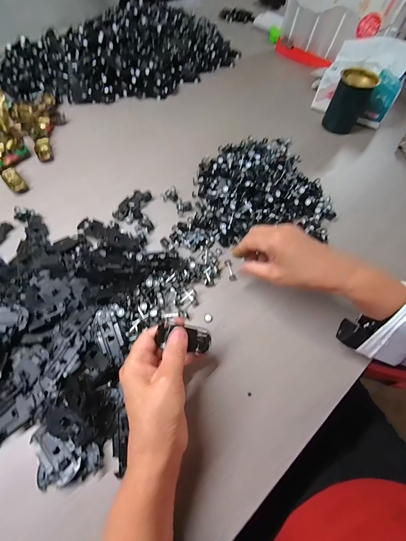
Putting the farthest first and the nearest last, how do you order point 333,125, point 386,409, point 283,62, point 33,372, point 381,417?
1. point 386,409
2. point 283,62
3. point 333,125
4. point 381,417
5. point 33,372

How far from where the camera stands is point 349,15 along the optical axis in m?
0.609

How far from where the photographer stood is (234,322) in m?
0.350

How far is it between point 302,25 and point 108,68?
54.8cm

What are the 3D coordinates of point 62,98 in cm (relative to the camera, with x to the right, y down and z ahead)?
(-33.6, -40.9, 59.7)

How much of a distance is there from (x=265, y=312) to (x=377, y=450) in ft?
1.231

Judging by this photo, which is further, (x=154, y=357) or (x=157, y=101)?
(x=157, y=101)

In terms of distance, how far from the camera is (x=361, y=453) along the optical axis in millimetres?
476

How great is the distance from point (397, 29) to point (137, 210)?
3.575ft

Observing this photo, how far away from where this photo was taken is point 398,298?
0.877 feet

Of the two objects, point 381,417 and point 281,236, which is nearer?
point 281,236

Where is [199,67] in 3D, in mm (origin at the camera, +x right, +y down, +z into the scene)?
(-9, -545, 671)

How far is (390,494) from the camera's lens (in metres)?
0.298

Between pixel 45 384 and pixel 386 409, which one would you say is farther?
pixel 386 409

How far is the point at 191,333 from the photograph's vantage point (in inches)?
11.41

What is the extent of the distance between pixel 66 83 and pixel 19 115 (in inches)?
5.84

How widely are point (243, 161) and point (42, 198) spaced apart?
1.204 ft

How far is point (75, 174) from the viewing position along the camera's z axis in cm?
49.8

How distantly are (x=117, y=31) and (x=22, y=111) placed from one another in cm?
30.0

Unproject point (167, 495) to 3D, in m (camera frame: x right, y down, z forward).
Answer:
(-0.030, 0.189, 0.211)

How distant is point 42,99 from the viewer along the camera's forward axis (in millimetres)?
566

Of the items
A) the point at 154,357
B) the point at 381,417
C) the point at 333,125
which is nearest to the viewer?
the point at 154,357

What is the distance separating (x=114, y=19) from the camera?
61.4cm
